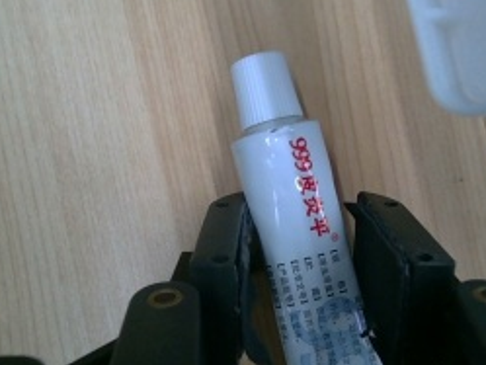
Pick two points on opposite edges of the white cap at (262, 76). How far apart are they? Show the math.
True size ≈ 1.4 cm
Opposite edges: (257, 52), (271, 119)
Apparent size = √((271 - 257)² + (119 - 52)²) = 68 px
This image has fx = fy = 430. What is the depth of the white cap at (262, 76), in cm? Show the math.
Depth = focal length · true size / apparent size = 430 · 1.4 / 68 = 8.9 cm
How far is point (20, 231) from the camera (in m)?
0.108
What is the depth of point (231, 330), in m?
0.071
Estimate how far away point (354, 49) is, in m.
0.114
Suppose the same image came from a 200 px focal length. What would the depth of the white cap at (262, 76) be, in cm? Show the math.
Depth = focal length · true size / apparent size = 200 · 1.4 / 68 = 4.1 cm
